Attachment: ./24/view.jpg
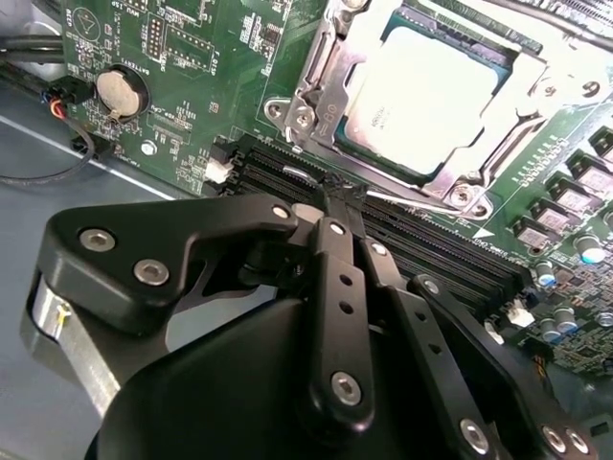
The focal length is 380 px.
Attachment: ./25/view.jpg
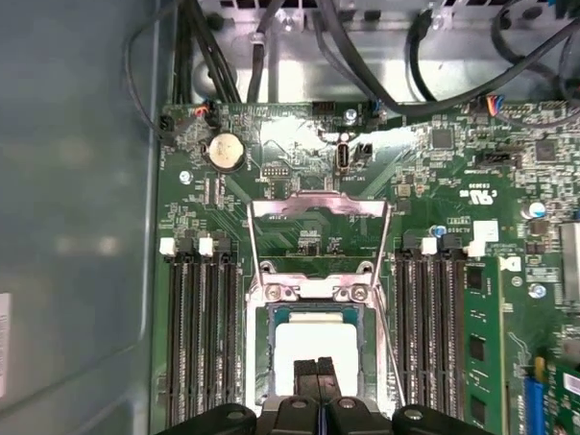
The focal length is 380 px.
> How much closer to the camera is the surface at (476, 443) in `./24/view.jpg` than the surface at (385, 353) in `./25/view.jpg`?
5.5 inches.
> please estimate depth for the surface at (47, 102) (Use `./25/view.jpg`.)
About 5.1 inches.
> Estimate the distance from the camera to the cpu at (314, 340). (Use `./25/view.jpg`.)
About 7.8 inches.
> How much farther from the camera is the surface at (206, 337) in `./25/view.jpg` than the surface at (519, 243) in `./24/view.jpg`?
1.7 inches.
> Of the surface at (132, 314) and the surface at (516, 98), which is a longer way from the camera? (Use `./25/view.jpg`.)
The surface at (516, 98).
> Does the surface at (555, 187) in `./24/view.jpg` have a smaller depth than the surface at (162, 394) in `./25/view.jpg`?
Yes.
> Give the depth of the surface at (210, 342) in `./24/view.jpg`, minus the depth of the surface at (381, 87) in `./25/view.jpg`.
-4.7 inches.
